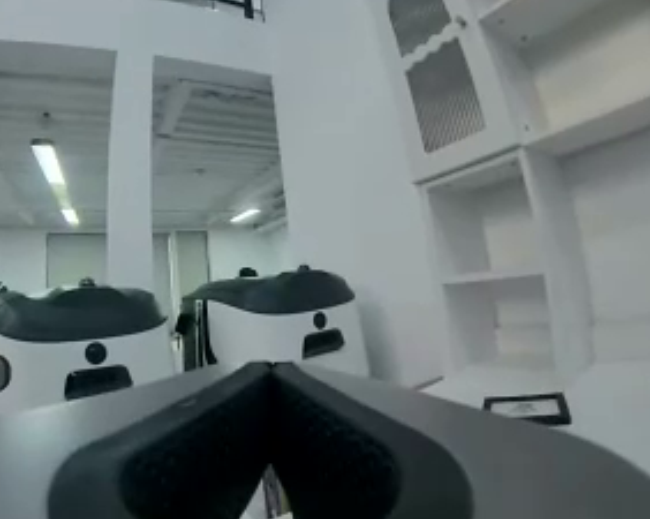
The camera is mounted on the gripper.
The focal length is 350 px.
The 3D distance between the point at (575, 333) and the point at (28, 372) comes to 1.23m.
Relative to the camera, the point at (575, 333) sits at a depth of 0.72m.
The distance from the camera to the point at (28, 372) is 0.65m.
The Euclidean distance from the point at (307, 3) to the point at (379, 17) measures 1.07m.
Relative to the camera, the point at (164, 324) sits at a depth of 0.96m.
Taking depth into account, the point at (164, 324) and the point at (406, 137) are 0.87m apart.
The range from the camera to the point at (307, 3) is 1.65m.
